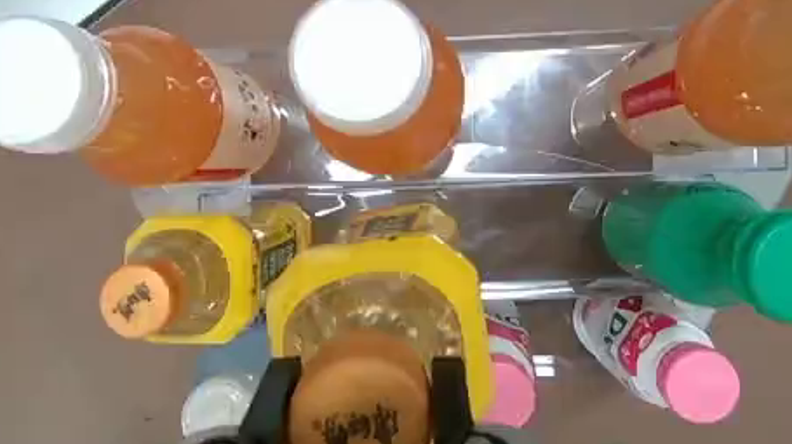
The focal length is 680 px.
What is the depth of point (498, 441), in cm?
10.9
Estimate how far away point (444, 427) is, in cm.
11.9
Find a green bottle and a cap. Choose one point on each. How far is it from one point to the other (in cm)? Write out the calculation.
Green bottle: at (702, 241), depth ≈ 32.0 cm
Cap: at (35, 77), depth ≈ 19.1 cm
Difference across the image ≈ 25.4 cm
Depth difference = 32.0 - 19.1 = 12.9 cm
Distance = sqrt(difference across the image^2 + depth difference^2) = sqrt(25.4^2 + 12.9^2) = 28.5 cm
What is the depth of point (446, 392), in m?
0.131
